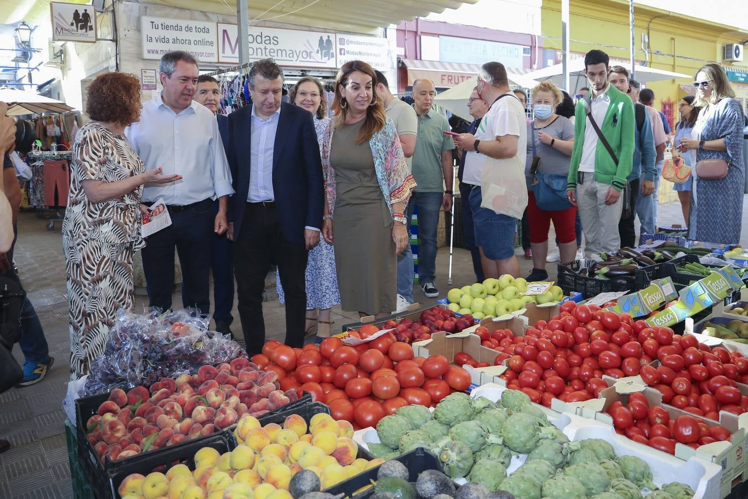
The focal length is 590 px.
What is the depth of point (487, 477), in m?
1.45
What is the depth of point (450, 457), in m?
1.48
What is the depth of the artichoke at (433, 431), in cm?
169.1
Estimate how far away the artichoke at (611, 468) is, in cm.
152.8
